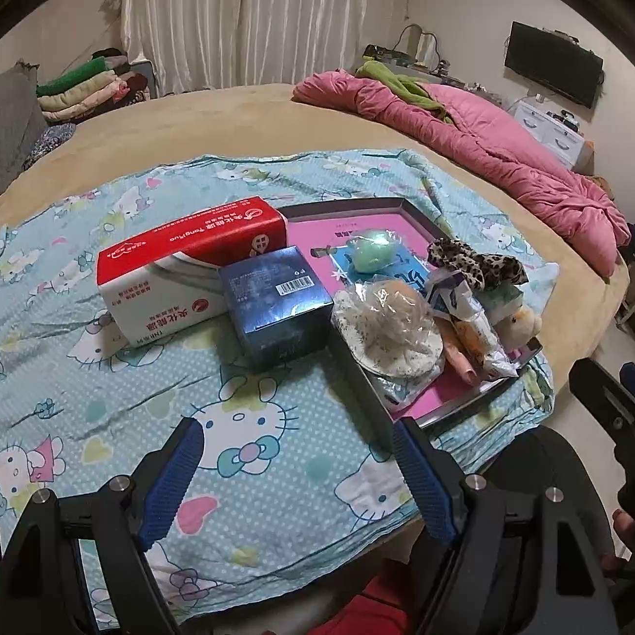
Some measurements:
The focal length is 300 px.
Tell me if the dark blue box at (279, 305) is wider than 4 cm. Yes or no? Yes
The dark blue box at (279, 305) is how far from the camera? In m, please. 0.226 m
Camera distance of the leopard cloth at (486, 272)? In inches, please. 8.9 in
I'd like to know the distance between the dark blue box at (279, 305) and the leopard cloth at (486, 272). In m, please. 0.184 m
